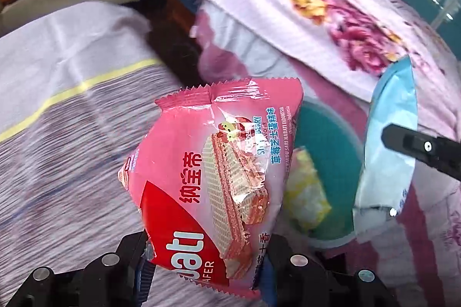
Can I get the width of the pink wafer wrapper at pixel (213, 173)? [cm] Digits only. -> 6.4
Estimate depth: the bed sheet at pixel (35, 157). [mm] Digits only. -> 174
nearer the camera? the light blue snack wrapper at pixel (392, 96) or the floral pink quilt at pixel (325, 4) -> light blue snack wrapper
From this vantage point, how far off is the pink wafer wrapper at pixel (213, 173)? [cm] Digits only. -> 8.9
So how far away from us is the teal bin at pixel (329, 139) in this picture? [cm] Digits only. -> 37.8
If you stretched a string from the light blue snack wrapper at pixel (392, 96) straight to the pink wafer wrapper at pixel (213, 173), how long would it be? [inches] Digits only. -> 5.8
